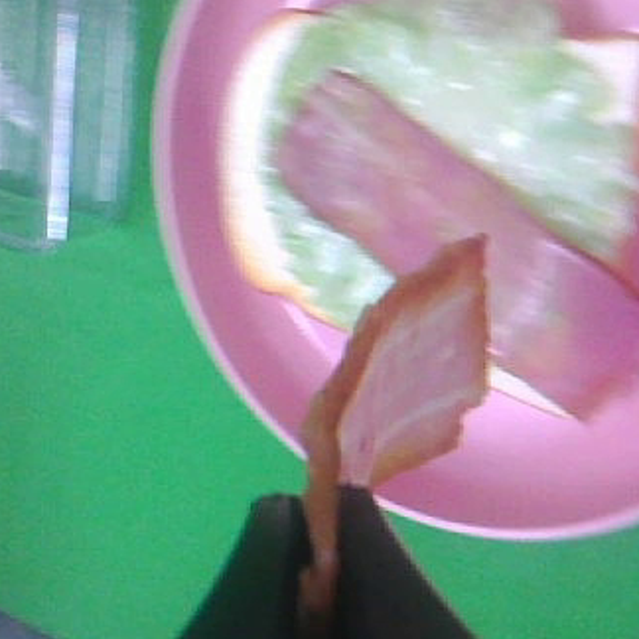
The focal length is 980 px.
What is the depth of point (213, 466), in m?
0.39
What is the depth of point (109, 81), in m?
0.38
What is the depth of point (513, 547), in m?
0.33
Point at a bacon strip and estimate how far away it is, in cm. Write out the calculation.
Position in the image: (576, 334)
Endpoints: (298, 115), (633, 380)
Size in the image = √((633 - 298)² + (380 - 115)²) = 427 px
Actual size ≈ 12.7 cm
Distance = focal length · actual size / size in the image = 980 · 12.7 / 427 = 29.1 cm
